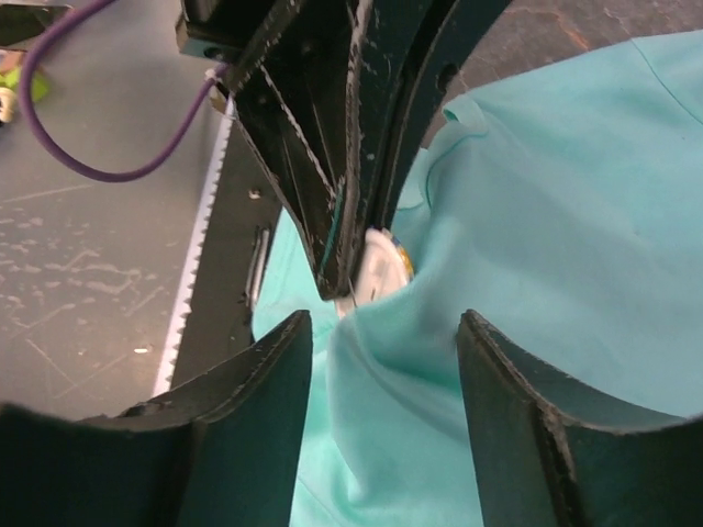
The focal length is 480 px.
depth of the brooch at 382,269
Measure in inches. 5.9 in
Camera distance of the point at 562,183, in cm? 27.4 cm
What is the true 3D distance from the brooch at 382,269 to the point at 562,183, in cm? 17.6 cm
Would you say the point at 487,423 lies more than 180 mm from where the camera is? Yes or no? no
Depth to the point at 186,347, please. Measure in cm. 32.3 cm
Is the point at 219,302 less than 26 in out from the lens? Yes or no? yes
